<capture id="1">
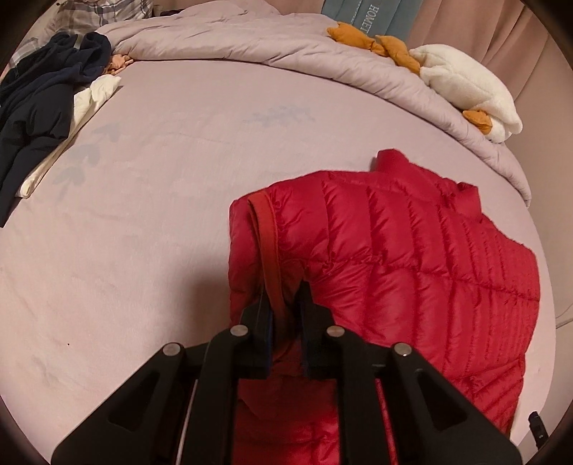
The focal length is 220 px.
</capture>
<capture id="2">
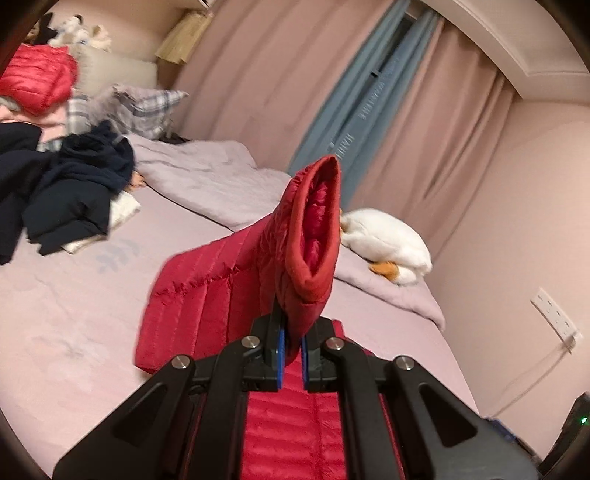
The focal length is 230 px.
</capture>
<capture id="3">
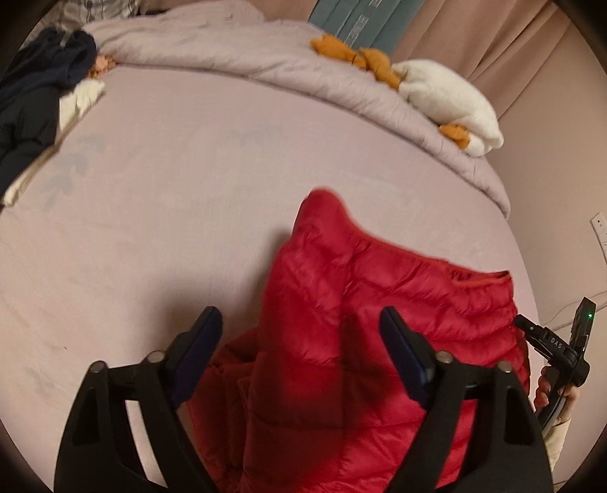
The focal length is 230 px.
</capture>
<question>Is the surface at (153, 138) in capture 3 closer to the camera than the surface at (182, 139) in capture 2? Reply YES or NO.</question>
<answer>YES</answer>
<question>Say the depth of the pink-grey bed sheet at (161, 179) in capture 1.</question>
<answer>0.186m</answer>
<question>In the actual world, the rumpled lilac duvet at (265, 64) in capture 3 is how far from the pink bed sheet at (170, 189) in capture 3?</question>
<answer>0.376m</answer>
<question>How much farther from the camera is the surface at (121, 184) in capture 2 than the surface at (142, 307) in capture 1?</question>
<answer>0.364m</answer>
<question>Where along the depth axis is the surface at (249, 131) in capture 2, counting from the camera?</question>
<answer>1.253m</answer>
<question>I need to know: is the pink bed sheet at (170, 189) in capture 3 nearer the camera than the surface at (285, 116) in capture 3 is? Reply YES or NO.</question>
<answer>YES</answer>
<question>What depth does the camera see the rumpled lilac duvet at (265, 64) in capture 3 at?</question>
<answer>0.378m</answer>
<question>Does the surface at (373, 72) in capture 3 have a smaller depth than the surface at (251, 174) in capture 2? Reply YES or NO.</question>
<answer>YES</answer>
